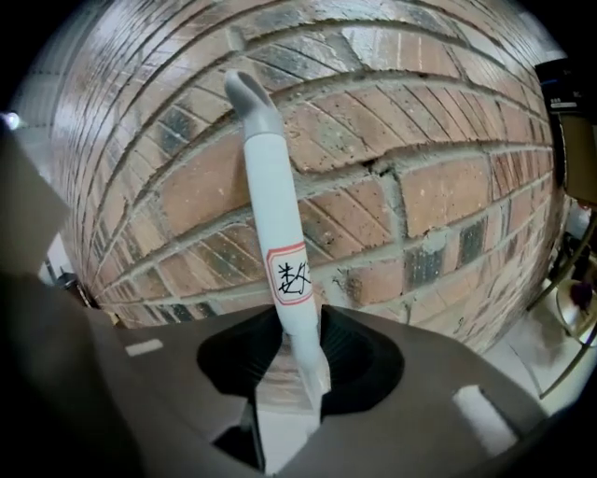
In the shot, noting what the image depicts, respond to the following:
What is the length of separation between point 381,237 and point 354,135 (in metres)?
0.07

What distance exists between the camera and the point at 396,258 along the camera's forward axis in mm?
96

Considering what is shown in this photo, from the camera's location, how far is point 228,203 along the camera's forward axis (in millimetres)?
90

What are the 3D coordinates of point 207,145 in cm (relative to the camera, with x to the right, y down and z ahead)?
(-6.4, -6.4, 7.7)

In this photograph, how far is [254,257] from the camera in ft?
0.34

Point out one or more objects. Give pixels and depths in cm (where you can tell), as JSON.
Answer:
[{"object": "handle", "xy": [275, 216], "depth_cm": 6.4}, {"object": "bent grey cap", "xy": [244, 92]}, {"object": "red-bordered label", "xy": [291, 279], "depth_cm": 7.1}]

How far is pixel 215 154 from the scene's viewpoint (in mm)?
79

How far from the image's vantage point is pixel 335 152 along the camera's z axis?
75mm

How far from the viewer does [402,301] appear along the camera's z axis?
0.11 m

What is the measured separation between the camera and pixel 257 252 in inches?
3.98

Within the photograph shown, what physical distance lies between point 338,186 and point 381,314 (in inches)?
4.99

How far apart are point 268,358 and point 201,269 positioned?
93mm

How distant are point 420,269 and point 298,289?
0.350 ft

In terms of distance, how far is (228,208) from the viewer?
0.09 m

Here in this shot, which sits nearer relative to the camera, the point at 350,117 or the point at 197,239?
the point at 350,117

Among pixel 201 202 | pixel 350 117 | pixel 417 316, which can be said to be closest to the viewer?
pixel 350 117

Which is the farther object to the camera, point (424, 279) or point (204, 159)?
point (424, 279)

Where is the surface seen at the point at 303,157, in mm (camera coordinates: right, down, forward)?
(2, -48, 78)
